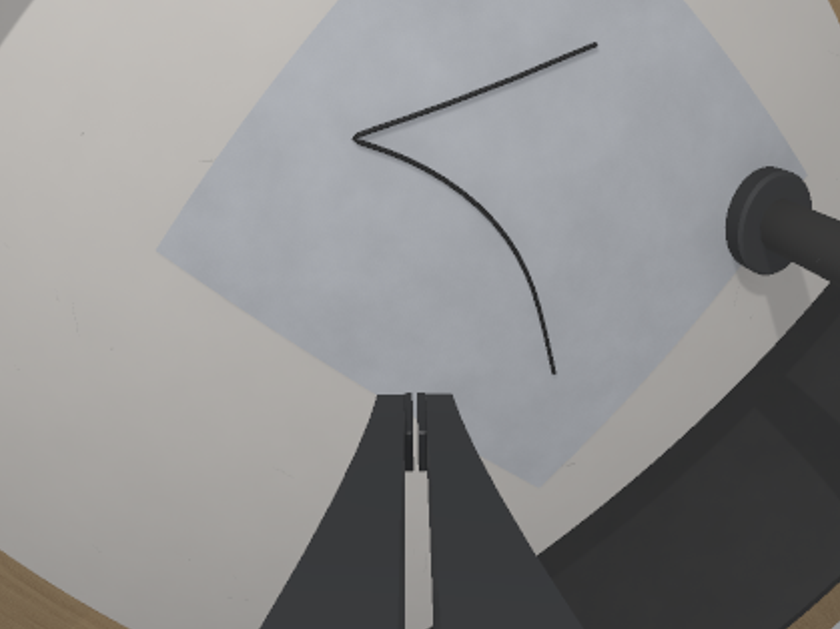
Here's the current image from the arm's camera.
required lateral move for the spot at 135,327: Left
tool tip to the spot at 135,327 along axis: 0.240 metres
